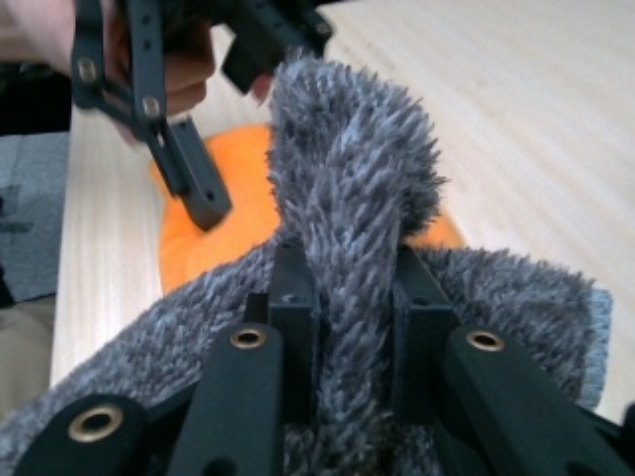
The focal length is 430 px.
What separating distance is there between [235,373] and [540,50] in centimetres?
46.0

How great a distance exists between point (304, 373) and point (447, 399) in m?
0.02

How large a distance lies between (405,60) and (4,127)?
4.160 feet

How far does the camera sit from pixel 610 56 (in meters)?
0.40

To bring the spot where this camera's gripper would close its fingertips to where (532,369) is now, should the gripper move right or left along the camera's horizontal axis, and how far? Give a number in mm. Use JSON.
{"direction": "right", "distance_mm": 28}

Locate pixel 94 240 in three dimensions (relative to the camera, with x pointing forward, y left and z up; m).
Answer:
(0.262, 0.140, -0.002)

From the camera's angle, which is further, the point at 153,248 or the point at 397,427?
the point at 153,248

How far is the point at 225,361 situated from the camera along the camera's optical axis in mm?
62

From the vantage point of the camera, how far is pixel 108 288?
0.781 ft

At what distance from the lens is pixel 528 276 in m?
0.10

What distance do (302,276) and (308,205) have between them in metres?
0.01

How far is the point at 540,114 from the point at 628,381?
21.9 cm

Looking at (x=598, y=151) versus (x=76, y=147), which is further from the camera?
(x=76, y=147)

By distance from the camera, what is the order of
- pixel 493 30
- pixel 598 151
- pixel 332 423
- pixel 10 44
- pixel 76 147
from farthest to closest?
1. pixel 493 30
2. pixel 76 147
3. pixel 598 151
4. pixel 10 44
5. pixel 332 423

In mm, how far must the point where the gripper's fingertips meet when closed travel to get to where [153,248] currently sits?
177

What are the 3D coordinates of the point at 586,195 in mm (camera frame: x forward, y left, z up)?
(280, -170, 27)

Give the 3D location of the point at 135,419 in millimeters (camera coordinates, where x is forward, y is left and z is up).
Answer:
(56, 24, -24)

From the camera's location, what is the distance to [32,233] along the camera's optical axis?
1.20 metres

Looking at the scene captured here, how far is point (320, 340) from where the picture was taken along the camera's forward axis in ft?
0.26

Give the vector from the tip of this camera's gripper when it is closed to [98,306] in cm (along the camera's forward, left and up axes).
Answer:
(11.7, 12.4, -2.9)

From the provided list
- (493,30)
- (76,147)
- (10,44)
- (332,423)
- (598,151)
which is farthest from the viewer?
(493,30)

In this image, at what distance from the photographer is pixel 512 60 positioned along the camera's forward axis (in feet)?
1.32

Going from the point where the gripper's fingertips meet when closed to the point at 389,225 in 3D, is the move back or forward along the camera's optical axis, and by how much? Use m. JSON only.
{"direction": "back", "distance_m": 0.030}

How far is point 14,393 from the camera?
27.8 cm

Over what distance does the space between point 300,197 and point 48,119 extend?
139.6 cm

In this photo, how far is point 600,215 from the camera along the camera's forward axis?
0.27m

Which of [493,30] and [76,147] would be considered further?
[493,30]
